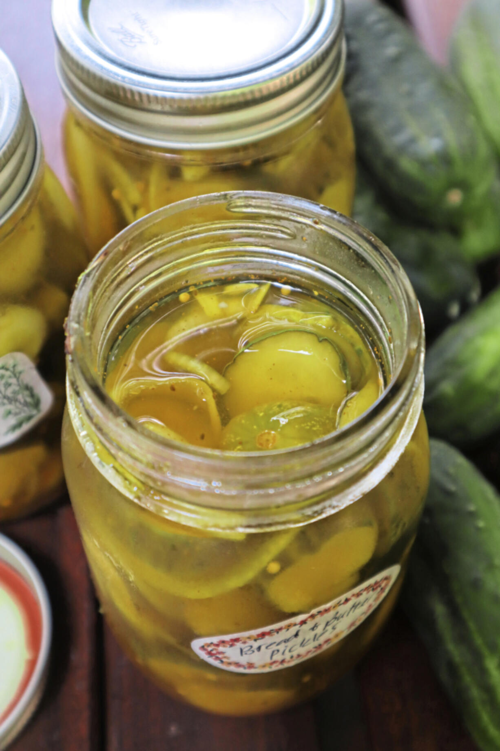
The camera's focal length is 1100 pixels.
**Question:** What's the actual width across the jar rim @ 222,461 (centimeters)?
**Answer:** 8.1 cm

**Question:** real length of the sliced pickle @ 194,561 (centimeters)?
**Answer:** 3.9 cm

